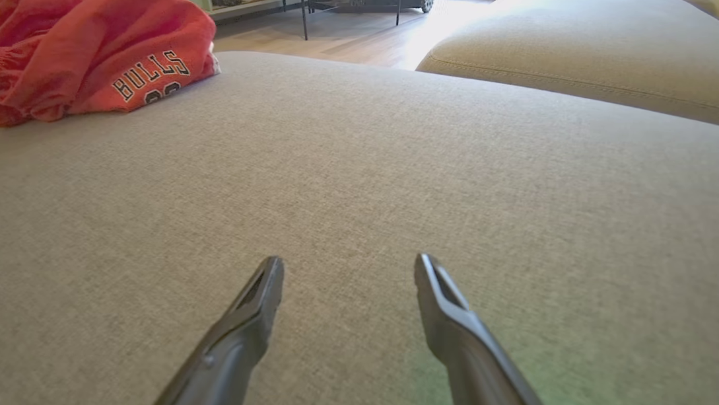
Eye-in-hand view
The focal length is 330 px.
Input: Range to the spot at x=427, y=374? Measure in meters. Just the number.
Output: 0.092
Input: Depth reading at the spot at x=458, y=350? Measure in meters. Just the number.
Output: 0.072
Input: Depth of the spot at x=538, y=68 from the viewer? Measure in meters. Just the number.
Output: 0.487
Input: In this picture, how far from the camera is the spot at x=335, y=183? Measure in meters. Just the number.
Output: 0.166
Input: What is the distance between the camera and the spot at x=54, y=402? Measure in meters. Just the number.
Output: 0.090
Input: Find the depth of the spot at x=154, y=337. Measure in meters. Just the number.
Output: 0.104
